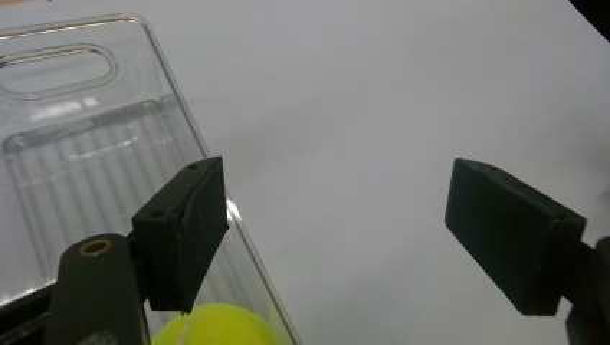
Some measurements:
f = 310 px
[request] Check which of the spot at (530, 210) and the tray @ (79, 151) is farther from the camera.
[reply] tray @ (79, 151)
